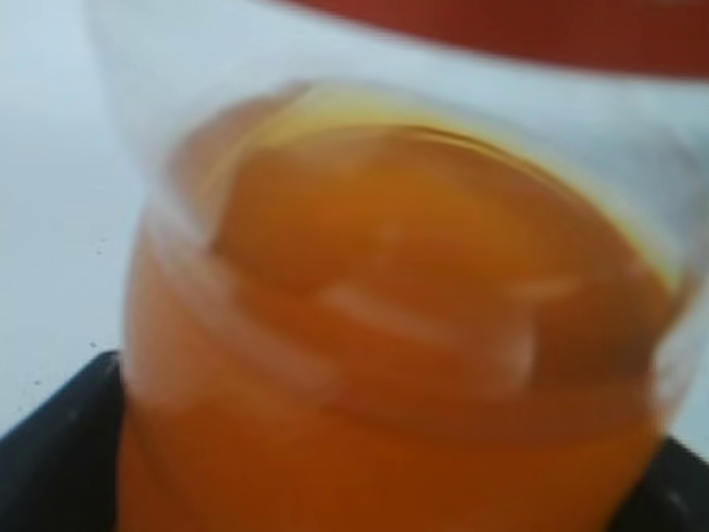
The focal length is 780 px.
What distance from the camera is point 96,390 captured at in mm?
95

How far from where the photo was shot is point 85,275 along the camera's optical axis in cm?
19.5

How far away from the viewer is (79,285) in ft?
0.631

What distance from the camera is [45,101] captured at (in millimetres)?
245

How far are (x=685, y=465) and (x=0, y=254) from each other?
0.167 metres

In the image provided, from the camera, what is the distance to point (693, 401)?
0.639 ft

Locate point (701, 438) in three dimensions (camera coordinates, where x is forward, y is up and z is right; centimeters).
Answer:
(18.6, -3.8, 7.8)

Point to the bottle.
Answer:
(400, 358)

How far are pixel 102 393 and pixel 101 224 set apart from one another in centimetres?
12.2

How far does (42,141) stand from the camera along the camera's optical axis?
23.1 centimetres

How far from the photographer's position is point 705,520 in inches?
3.04

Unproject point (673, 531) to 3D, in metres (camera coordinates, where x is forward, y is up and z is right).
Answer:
(0.079, -0.025, 0.030)

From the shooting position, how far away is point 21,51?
26.3 cm

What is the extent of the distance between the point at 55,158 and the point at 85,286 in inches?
2.13
